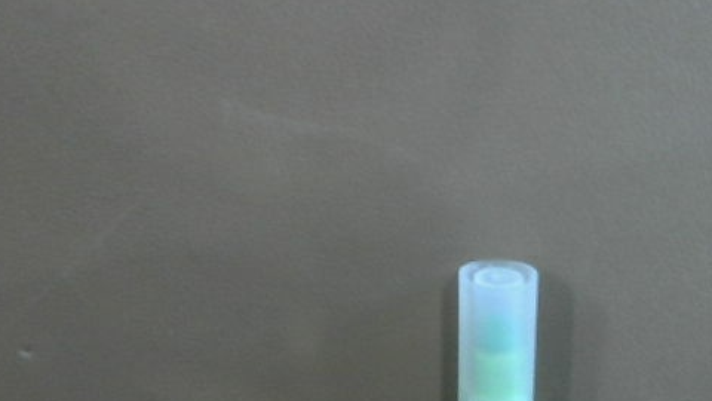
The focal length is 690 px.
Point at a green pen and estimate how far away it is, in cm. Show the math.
Location: (496, 288)
Endpoints: (459, 382), (533, 382)
Span in the image = 533 - 459 = 74 px
True span ≈ 1.5 cm
Distance from the camera = focal length * true span / span in the image = 690 * 1.5 / 74 = 14.0 cm
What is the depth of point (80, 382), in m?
0.153
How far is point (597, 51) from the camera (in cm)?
13.6
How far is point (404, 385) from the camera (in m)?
0.151
